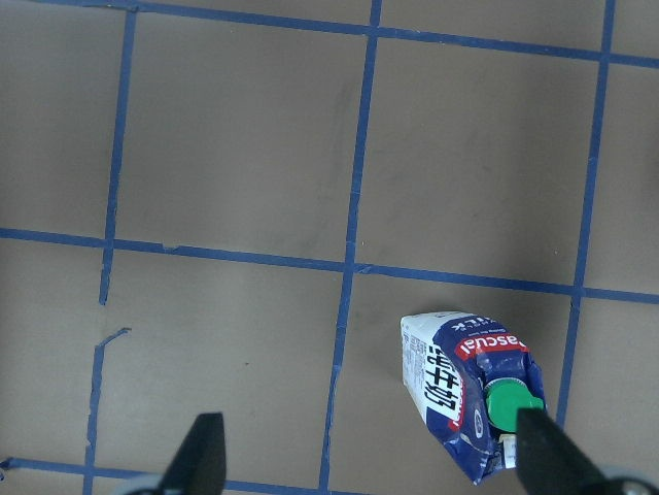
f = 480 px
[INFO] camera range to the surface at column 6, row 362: 19.6 inches.
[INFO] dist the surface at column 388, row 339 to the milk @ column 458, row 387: 5.9 inches.
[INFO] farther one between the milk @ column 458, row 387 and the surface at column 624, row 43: The surface at column 624, row 43.
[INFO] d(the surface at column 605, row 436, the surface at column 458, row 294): 8.6 inches.
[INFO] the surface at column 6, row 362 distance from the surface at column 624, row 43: 28.3 inches.
